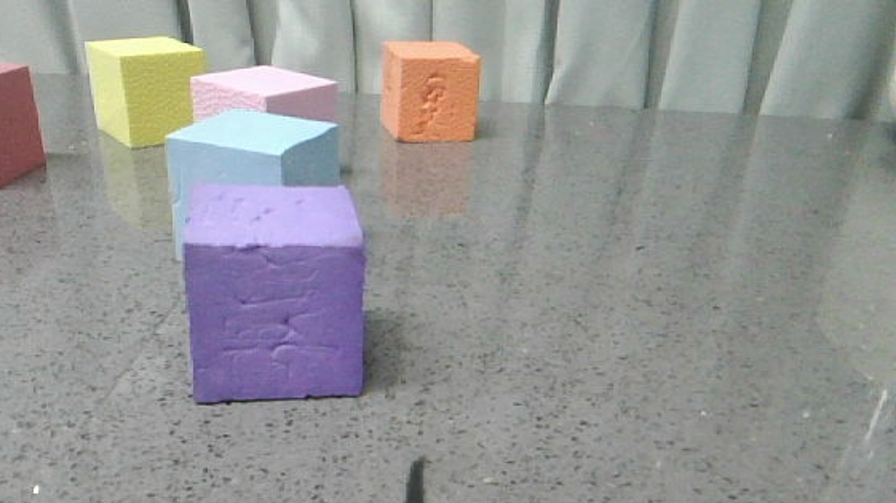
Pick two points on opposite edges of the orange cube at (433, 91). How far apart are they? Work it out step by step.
True span ≈ 7.5 cm
Endpoints: (382, 91), (478, 91)
Apparent span = 478 − 382 = 96 px
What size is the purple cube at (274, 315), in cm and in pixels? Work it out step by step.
True span ≈ 7.9 cm
Endpoints: (274, 187), (274, 398)
Apparent span = 398 − 187 = 211 px
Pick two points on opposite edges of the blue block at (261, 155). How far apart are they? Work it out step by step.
True span ≈ 8.3 cm
Endpoints: (171, 197), (332, 123)
Apparent span = √((332 − 171)² + (197 − 123)²) = 177 px
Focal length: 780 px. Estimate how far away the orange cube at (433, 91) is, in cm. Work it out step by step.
Distance from the camera = focal length × true span ÷ apparent span = 780 × 7.5 ÷ 96 = 60.9 cm
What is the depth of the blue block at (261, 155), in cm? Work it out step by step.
Distance from the camera = focal length × true span ÷ apparent span = 780 × 8.3 ÷ 177 = 36.6 cm
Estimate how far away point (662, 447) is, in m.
0.261
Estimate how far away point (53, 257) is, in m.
0.378
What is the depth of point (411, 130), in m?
0.580
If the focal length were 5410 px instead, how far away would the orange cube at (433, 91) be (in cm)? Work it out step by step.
Distance from the camera = focal length × true span ÷ apparent span = 5410 × 7.5 ÷ 96 = 422.7 cm
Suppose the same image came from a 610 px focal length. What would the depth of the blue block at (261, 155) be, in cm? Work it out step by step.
Distance from the camera = focal length × true span ÷ apparent span = 610 × 8.3 ÷ 177 = 28.6 cm
